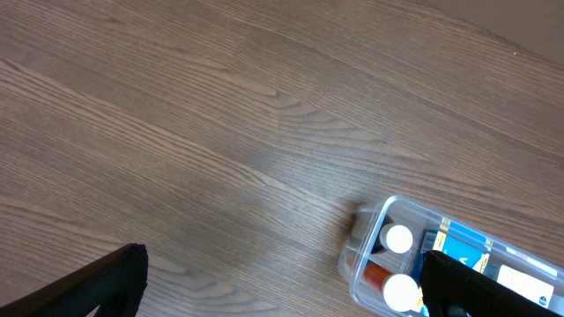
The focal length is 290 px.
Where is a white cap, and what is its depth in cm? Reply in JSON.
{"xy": [397, 237], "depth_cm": 30.6}
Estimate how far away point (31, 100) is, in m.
0.396
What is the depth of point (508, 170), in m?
0.457
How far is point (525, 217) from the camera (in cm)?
44.9
